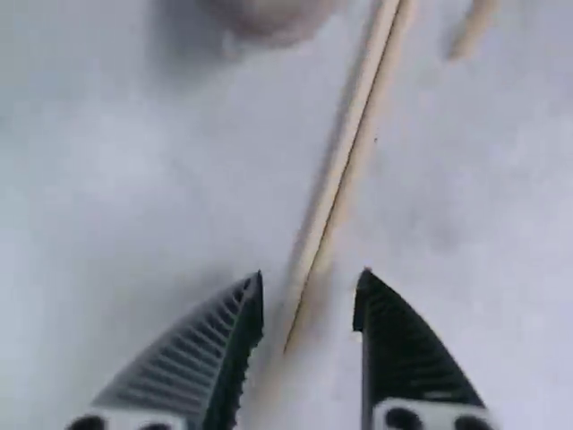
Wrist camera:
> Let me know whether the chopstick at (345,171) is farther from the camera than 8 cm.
Yes.
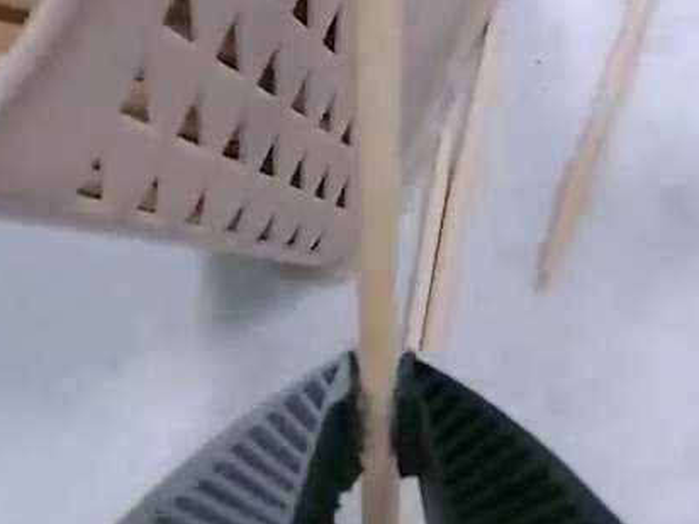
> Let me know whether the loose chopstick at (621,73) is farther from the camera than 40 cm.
No.
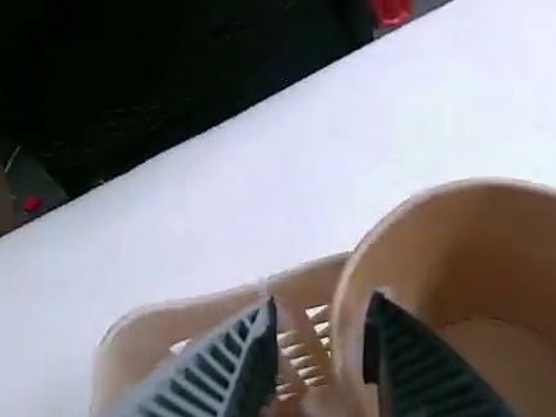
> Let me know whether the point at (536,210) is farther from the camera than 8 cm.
Yes.
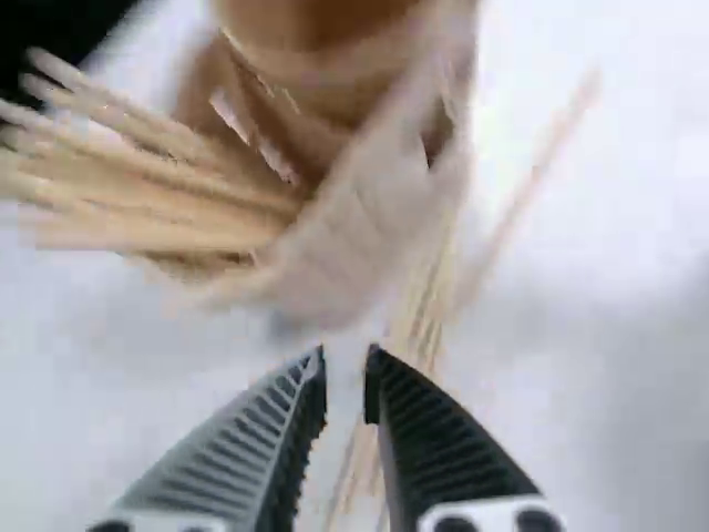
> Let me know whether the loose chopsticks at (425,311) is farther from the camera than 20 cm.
Yes.
